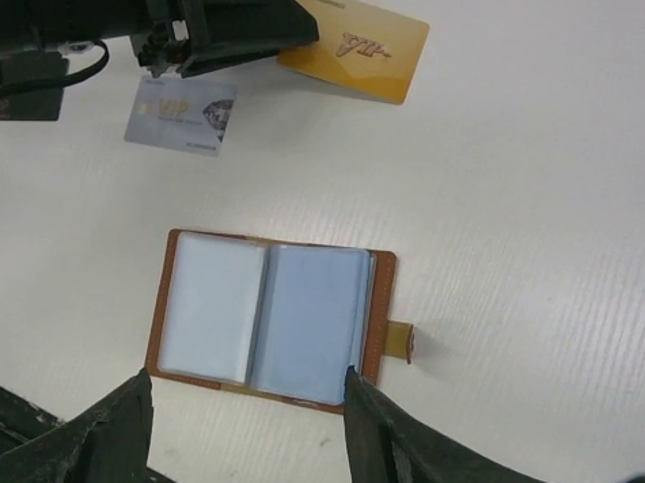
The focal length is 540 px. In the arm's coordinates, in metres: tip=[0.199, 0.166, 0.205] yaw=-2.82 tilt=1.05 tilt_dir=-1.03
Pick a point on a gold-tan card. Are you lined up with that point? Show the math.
Gold-tan card: pixel (368, 48)
Going straight down, the gripper lands at: (371, 388)
Gap right in the image ~ 0.008 m
Gap up in the image ~ 0.221 m
Image right, in the arm's axes = (cos(yaw), sin(yaw)) = (cos(-2.82), sin(-2.82)) = (-0.949, -0.316)
Image up, in the arm's axes = (-sin(yaw), cos(yaw)) = (0.316, -0.949)
Move = gap right * image right + gap up * image up = 0.008 * (-0.949, -0.316) + 0.221 * (0.316, -0.949) = (0.062, -0.212) m
Target = tip + move = (0.199, 0.166) + (0.062, -0.212) = (0.261, -0.046) m
Length of the move = sqrt(0.062**2 + (-0.212)**2) = 0.221 m
Lined up (within 0.02 m)? 0.221 >= 0.02, so no
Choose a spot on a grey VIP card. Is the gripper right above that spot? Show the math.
Grey VIP card: pixel (178, 113)
Going straight down, the gripper lands at: (371, 388)
Gap right in the image ~ -0.133 m
Gap up in the image ~ 0.205 m
Image right, in the arm's axes = (cos(yaw), sin(yaw)) = (cos(-2.82), sin(-2.82)) = (-0.949, -0.316)
Image up, in the arm's axes = (-sin(yaw), cos(yaw)) = (0.316, -0.949)
Move = gap right * image right + gap up * image up = -0.133 * (-0.949, -0.316) + 0.205 * (0.316, -0.949) = (0.191, -0.153) m
Target = tip + move = (0.199, 0.166) + (0.191, -0.153) = (0.390, 0.013) m
Length of the move = sqrt(0.191**2 + (-0.153)**2) = 0.245 m
Lined up (within 0.02 m)? 0.245 >= 0.02, so no
